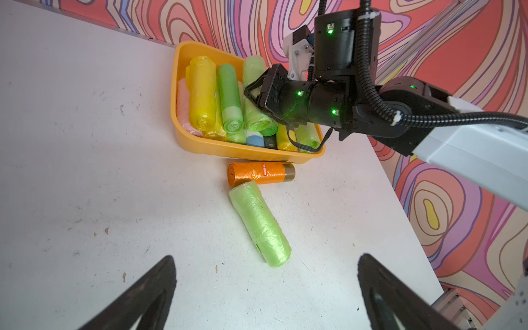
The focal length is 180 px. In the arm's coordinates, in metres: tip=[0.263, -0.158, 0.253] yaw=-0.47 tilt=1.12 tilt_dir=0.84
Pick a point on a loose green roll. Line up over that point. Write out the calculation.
Loose green roll: at (260, 225)
Where the gripper would land: (186, 283)
Error right in the image ≈ 0.095 m
Error up in the image ≈ 0.080 m
Image right, in the arm's axes = (cos(yaw), sin(yaw)) = (cos(-0.47), sin(-0.47)) = (0.892, -0.453)
Image up, in the arm's axes = (-sin(yaw), cos(yaw)) = (0.453, 0.892)
Move = error right · image right + error up · image up = 0.095 · (0.892, -0.453) + 0.080 · (0.453, 0.892) = (0.121, 0.028) m
New position = tip + move = (0.263, -0.158) + (0.121, 0.028) = (0.384, -0.130) m
Length of the move = √(0.121² + 0.028²) = 0.124 m
Lined up to begin with (within 0.02 m)? 0.124 ≥ 0.02, so no
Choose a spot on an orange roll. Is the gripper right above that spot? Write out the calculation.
Orange roll: at (257, 172)
Where the gripper would land: (186, 283)
Error right in the image ≈ 0.087 m
Error up in the image ≈ 0.177 m
Image right, in the arm's axes = (cos(yaw), sin(yaw)) = (cos(-0.47), sin(-0.47)) = (0.892, -0.453)
Image up, in the arm's axes = (-sin(yaw), cos(yaw)) = (0.453, 0.892)
Move = error right · image right + error up · image up = 0.087 · (0.892, -0.453) + 0.177 · (0.453, 0.892) = (0.158, 0.118) m
New position = tip + move = (0.263, -0.158) + (0.158, 0.118) = (0.421, -0.040) m
Length of the move = √(0.158² + 0.118²) = 0.197 m
Lined up (within 0.02 m)? 0.197 ≥ 0.02, so no
